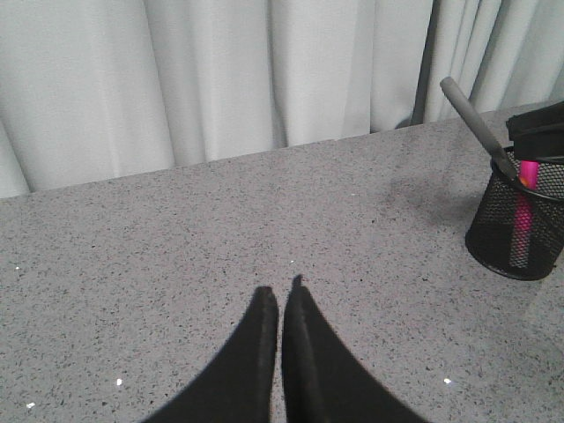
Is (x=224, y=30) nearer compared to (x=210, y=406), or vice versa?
(x=210, y=406)

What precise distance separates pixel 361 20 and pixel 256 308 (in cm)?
48.9

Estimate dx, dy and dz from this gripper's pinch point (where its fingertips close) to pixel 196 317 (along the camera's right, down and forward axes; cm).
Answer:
(-6.9, 6.7, 23.8)

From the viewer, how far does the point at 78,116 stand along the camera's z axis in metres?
0.468

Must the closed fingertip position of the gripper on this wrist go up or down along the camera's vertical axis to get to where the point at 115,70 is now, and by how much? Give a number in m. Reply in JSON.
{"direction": "up", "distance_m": 0.156}

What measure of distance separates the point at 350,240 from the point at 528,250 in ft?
0.517

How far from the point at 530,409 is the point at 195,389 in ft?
1.057

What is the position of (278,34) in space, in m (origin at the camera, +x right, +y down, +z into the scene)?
(-0.004, -0.189, 0.517)

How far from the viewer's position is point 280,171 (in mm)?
534

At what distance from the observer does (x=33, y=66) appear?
0.432 meters

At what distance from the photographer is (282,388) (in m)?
0.105

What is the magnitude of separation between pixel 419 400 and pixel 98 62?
0.405 metres

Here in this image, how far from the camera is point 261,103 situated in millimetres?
547

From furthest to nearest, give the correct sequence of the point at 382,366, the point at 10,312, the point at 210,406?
the point at 10,312 → the point at 382,366 → the point at 210,406

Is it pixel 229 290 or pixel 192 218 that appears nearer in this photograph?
pixel 229 290

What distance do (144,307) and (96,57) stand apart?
244mm

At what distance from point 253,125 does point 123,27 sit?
0.630 feet

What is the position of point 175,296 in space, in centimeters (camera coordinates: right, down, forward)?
(-9.1, 8.7, 37.1)

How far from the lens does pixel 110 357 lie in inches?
12.71

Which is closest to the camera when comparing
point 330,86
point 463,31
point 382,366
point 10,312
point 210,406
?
point 210,406

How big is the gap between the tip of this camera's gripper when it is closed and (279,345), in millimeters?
177

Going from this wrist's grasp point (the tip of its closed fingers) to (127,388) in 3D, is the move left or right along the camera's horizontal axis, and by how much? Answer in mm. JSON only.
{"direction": "left", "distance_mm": 108}

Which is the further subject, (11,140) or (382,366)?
(11,140)

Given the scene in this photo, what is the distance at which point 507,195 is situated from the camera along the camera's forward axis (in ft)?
1.206

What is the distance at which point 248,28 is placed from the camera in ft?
1.595

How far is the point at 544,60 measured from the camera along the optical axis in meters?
0.721

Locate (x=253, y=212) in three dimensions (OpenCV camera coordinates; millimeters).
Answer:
(-32, 20, 467)
